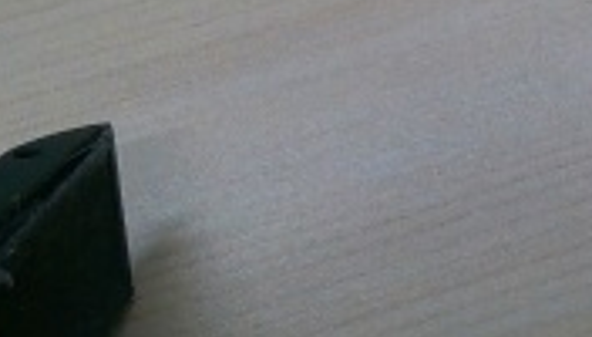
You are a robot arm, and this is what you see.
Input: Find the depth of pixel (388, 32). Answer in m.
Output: Roughly 0.117 meters from the viewpoint.
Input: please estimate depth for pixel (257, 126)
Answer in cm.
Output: Pixel (257, 126) sits about 11.4 centimeters away.
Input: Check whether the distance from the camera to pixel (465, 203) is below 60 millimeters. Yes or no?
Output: No
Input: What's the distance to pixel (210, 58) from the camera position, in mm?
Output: The camera is 120 millimeters from pixel (210, 58).
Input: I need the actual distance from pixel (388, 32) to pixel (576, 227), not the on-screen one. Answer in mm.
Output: About 43 millimeters, straight-line.
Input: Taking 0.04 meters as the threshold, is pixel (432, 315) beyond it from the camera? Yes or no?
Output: Yes
